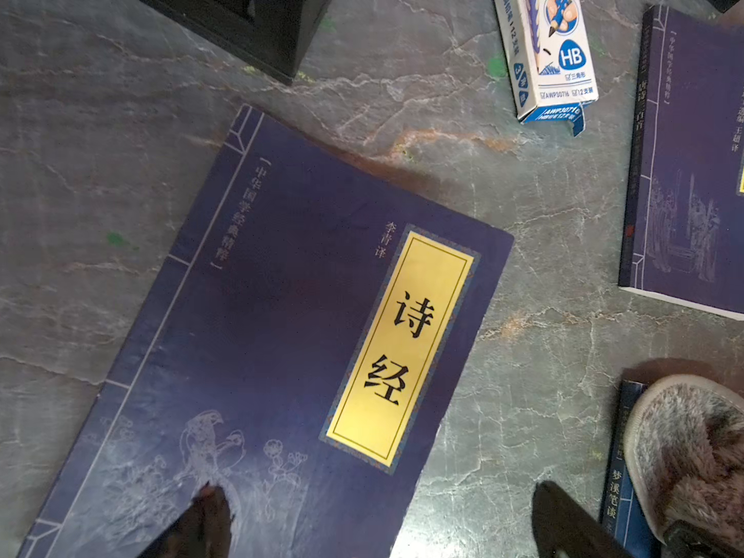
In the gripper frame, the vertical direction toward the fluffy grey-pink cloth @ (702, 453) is down.
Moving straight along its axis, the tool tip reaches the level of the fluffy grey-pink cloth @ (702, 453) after 9 centimetres.
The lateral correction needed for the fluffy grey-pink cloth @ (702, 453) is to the right.
